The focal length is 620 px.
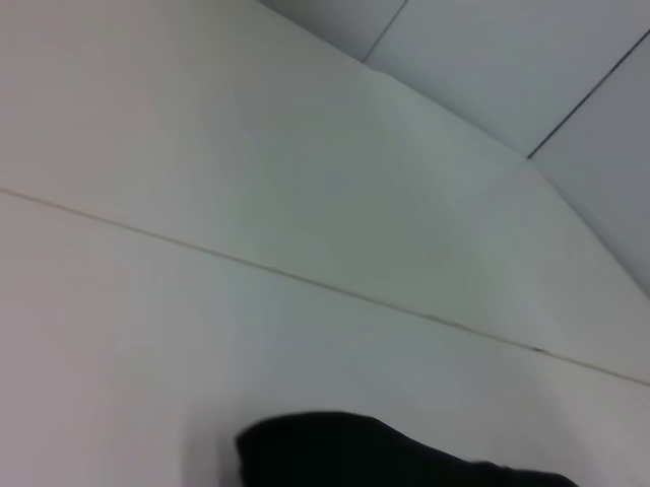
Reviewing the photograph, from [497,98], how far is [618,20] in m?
0.222

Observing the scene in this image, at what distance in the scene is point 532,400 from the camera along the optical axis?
469 millimetres

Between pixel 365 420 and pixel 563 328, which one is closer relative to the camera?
pixel 365 420

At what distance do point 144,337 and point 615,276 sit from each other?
31.99 inches

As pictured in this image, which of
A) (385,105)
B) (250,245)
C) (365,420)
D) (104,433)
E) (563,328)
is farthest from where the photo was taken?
(385,105)

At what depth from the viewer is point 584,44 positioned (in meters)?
1.044

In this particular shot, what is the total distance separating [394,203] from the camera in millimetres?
597

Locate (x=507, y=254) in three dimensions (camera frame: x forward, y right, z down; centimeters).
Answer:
(68.8, 20.9, 0.8)

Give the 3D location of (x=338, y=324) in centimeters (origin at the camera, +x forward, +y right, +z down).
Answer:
(38.4, 1.3, 4.8)

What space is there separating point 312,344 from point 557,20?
87.9 centimetres

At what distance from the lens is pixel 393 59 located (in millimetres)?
1011

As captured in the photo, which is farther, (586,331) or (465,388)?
(586,331)

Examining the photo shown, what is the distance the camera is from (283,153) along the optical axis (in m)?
0.523

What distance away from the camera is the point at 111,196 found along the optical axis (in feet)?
1.117

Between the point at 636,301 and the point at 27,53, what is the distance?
81.7 centimetres

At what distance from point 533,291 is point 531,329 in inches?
3.53

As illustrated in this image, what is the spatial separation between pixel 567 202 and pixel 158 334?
3.119 feet

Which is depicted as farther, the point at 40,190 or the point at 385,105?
the point at 385,105

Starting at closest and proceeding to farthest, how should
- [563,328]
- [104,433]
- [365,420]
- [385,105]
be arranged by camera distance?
[104,433]
[365,420]
[563,328]
[385,105]

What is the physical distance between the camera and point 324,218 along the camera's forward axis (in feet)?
1.578

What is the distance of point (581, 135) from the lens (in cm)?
109.7

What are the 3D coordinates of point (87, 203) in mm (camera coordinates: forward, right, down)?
(324, -120, -23)

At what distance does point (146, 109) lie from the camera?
17.15 inches
